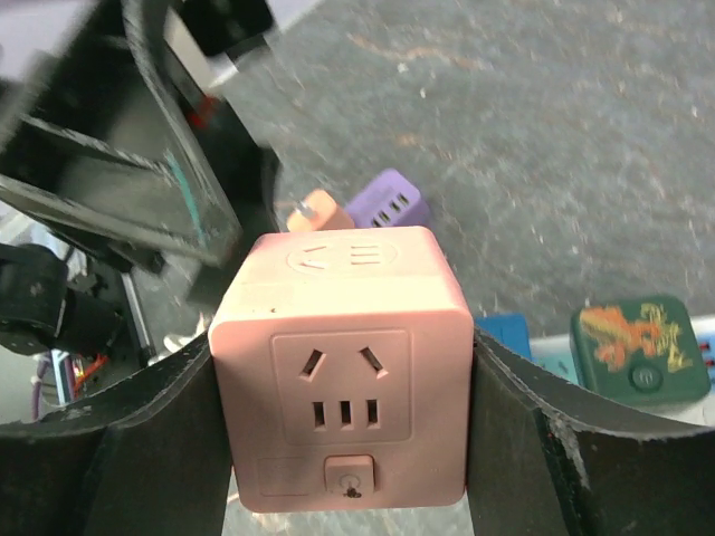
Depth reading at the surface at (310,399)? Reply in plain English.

The picture puts the surface at (310,399) at a depth of 11.2 centimeters.

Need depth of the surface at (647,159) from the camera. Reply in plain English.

Looking through the camera, the surface at (647,159) is about 37.7 centimeters away.

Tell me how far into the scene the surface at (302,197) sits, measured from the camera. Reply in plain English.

Along the camera's viewing axis, the surface at (302,197) is 49.8 centimeters out.

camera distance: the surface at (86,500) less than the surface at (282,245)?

yes

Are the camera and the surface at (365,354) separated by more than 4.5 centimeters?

yes

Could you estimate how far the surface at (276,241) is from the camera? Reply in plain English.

The surface at (276,241) is at a depth of 14.8 centimeters.

